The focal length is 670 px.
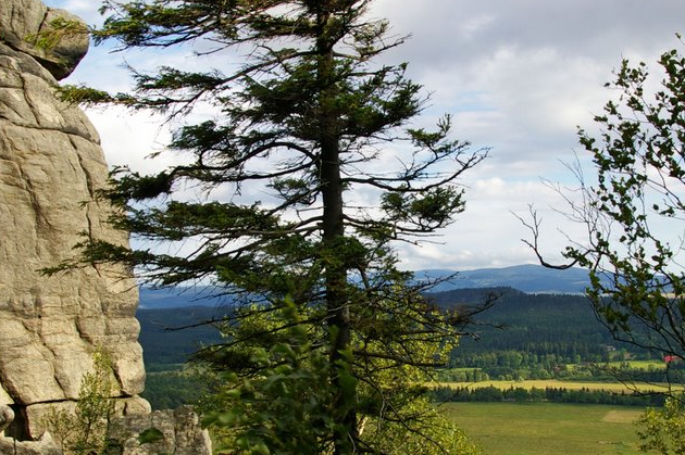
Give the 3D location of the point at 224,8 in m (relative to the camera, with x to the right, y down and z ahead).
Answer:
(-2.19, -4.11, 12.91)

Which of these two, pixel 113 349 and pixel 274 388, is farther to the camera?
pixel 113 349

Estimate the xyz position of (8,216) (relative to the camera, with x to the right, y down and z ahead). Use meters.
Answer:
(-11.96, -0.36, 24.98)

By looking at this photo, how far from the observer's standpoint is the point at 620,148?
560 cm

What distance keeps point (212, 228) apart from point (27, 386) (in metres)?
15.4

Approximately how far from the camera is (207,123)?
44.1 ft

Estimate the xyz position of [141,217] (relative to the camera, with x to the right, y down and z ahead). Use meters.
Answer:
(-3.89, -0.18, 13.38)

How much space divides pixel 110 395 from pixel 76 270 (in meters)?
5.57

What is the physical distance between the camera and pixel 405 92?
1320 centimetres

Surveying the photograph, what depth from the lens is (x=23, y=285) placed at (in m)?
24.9

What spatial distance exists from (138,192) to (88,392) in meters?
12.5

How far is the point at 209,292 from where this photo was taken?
43.3 ft

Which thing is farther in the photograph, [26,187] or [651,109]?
[26,187]

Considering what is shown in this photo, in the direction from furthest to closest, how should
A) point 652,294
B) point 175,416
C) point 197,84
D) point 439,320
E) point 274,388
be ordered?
point 175,416 > point 197,84 > point 439,320 > point 652,294 > point 274,388

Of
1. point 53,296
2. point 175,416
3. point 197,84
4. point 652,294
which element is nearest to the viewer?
point 652,294

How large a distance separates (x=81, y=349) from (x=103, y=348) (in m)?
0.84

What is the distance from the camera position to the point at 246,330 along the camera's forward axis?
1699cm

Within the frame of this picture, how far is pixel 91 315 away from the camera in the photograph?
26.6 metres

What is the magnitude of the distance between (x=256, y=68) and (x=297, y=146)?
174cm

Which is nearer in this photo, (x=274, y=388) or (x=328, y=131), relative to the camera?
(x=274, y=388)

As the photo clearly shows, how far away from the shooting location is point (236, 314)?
1270 centimetres

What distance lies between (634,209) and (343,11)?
927 cm

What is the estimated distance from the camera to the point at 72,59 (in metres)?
31.8
